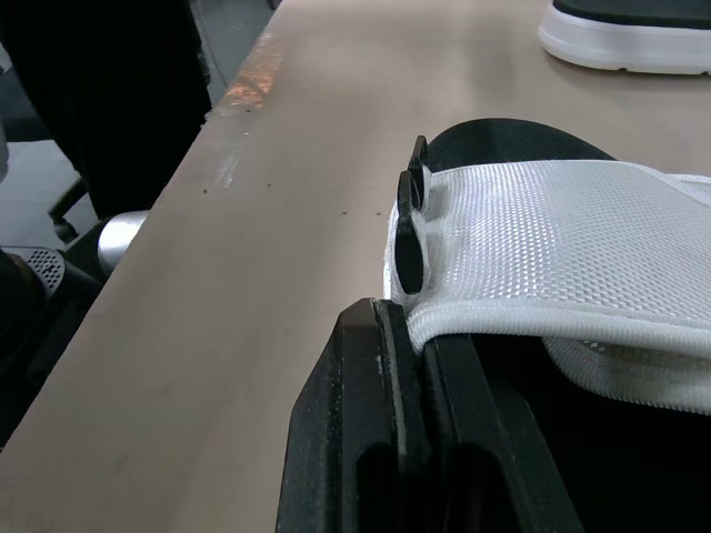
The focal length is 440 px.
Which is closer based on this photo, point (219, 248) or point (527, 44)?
point (219, 248)

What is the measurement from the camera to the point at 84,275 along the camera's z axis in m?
0.320

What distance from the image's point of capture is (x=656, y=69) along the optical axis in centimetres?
24.6

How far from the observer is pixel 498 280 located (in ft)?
0.245

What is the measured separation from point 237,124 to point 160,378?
153 mm

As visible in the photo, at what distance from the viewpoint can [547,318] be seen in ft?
0.224

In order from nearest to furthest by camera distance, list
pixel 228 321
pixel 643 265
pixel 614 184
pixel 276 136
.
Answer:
pixel 643 265
pixel 614 184
pixel 228 321
pixel 276 136

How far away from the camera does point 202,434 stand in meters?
0.127

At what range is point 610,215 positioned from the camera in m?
0.095

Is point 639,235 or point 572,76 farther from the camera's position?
point 572,76

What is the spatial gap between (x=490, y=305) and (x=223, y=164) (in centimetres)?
18.2

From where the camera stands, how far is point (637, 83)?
0.247 m

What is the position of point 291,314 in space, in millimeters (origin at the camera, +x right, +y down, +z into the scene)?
(-22, 16, 155)

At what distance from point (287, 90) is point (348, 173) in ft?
0.296

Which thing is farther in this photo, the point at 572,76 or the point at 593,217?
the point at 572,76

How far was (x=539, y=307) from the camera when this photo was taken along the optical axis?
0.069 m

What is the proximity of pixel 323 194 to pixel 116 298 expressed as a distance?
9.5cm

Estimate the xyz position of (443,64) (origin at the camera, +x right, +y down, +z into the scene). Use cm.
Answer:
(5.6, -13.0, 27.4)

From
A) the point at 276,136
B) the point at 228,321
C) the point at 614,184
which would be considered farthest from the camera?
the point at 276,136

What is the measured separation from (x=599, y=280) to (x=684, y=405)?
0.028 m

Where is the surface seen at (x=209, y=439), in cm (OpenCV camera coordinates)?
(-4.2, 4.9, 12.7)

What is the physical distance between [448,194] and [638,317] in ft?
0.200

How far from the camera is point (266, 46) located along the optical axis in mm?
303
